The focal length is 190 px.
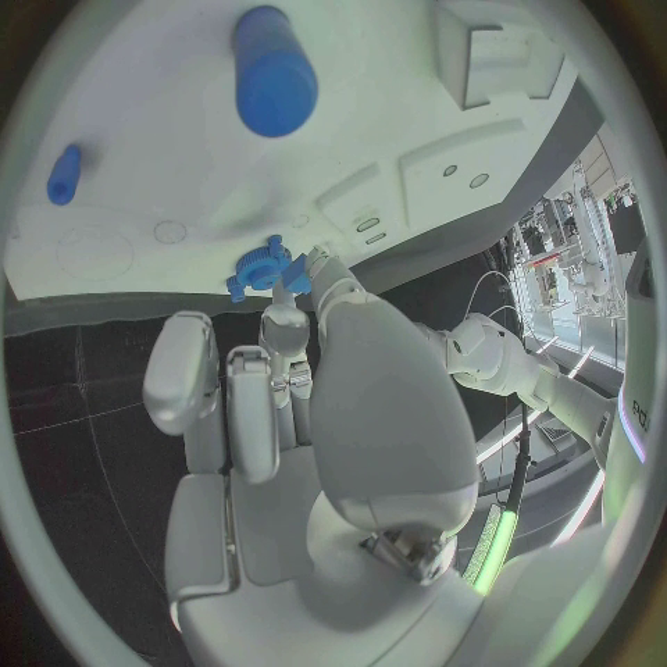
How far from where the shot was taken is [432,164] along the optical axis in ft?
0.34

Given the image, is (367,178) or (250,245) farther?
(250,245)

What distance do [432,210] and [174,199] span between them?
0.759 ft

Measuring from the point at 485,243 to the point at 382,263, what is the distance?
14.56 inches

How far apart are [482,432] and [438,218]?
4.554ft

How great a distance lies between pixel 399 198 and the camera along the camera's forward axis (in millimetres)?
150

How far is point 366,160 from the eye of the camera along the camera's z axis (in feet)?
0.34

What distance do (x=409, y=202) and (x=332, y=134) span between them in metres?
0.10

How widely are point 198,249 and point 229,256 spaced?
3.3 cm

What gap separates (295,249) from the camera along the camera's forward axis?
0.19 metres

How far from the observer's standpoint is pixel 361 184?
0.378 feet

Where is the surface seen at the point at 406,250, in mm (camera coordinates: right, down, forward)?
(144, -120, 309)

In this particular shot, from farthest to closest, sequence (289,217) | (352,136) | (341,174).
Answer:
(289,217) → (341,174) → (352,136)

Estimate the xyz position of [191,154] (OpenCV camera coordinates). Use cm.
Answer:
(-5.5, -5.8, 5.0)

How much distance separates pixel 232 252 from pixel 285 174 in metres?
0.08

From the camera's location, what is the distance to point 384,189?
0.13 m

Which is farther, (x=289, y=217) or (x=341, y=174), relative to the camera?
(x=289, y=217)

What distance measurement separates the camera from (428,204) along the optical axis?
160mm

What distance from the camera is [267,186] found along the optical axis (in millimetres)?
102

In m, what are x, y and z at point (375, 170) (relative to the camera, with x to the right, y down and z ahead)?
(0.034, -0.091, 0.109)

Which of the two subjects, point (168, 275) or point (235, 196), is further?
point (168, 275)

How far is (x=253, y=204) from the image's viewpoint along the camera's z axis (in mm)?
111

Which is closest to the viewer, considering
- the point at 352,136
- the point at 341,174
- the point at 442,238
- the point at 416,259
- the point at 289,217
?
the point at 352,136
